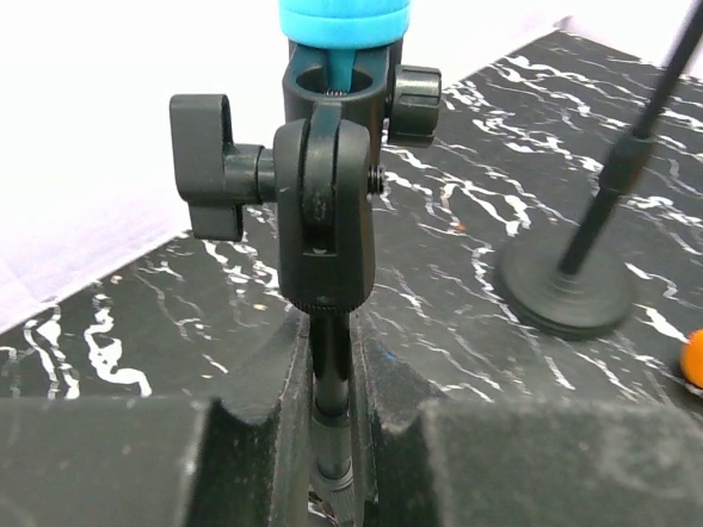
Camera-to-spot at pixel 659,61 range? Answer: 62.0 centimeters.
Camera-to-spot at pixel 174,17 range? Answer: 32.9 centimeters.
Camera-to-spot at pixel 382,115 range? Answer: 9.7 centimeters.
Camera-to-spot at pixel 369,63 range? Answer: 9.8 centimeters.
Camera-to-spot at pixel 113,49 range? Answer: 31.5 centimeters.
Camera-to-spot at pixel 676,223 range? Answer: 43.4 centimeters.
i need the depth for the spot at pixel 96,168 Answer: 35.3 centimeters.
